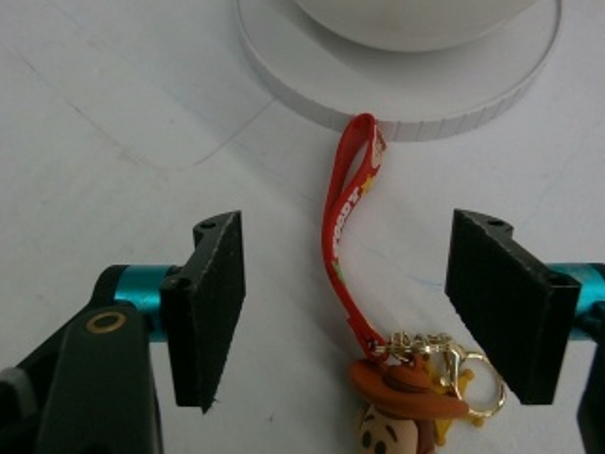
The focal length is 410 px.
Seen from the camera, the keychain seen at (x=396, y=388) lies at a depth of 13.3 centimetres.
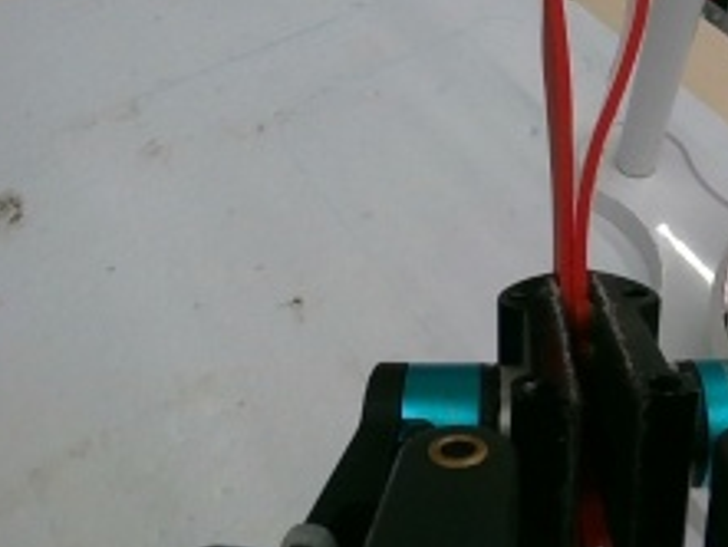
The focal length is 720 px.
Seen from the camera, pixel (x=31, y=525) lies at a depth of 27.9 centimetres.
